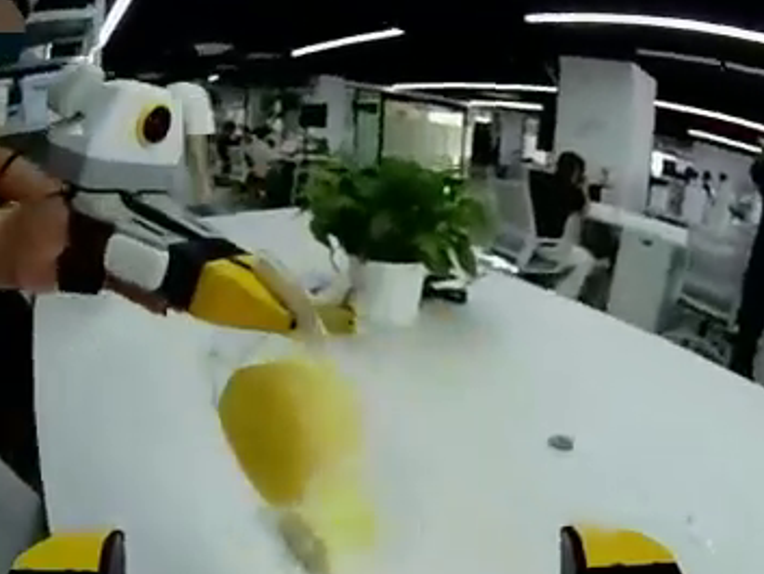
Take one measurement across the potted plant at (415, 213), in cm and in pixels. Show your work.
Physical size ≈ 24.8 cm
Edges: (349, 253), (463, 186)
Size in pixels = √((463 − 349)² + (253 − 186)²) = 132 px
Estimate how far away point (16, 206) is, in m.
0.22
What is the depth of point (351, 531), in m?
0.38
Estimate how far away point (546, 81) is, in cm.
472.8
